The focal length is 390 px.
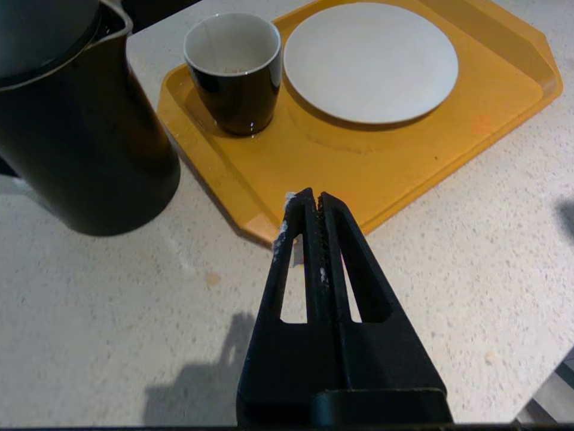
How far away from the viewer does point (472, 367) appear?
1.022 ft

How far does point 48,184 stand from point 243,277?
174 millimetres

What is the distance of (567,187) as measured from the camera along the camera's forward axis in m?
0.394

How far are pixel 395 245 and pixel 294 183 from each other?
116mm

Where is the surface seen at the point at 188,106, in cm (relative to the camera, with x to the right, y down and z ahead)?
(-11.0, -12.1, 43.3)

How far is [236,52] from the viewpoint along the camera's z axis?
1.304ft

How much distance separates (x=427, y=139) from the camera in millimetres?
422

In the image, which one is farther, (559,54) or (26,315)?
(559,54)

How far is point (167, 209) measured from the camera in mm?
384

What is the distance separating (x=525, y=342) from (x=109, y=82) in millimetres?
378

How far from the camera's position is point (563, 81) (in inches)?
18.37

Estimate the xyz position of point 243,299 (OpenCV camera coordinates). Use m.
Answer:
(-0.038, 0.073, 0.339)

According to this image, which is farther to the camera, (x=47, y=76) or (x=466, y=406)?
(x=466, y=406)

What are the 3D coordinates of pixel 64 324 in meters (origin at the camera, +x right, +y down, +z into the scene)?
(-0.191, 0.094, 0.328)

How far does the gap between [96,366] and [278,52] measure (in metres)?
0.310

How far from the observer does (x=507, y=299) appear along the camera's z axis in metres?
0.338

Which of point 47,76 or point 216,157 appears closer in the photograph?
point 47,76

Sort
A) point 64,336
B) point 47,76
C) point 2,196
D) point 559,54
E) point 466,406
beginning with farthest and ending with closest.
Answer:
point 559,54 → point 2,196 → point 64,336 → point 466,406 → point 47,76

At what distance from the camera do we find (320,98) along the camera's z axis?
0.429 metres

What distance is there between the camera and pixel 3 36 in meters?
0.232

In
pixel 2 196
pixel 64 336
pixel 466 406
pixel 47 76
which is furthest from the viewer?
pixel 2 196

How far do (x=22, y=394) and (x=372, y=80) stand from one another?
454mm

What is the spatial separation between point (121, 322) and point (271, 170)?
0.201 meters
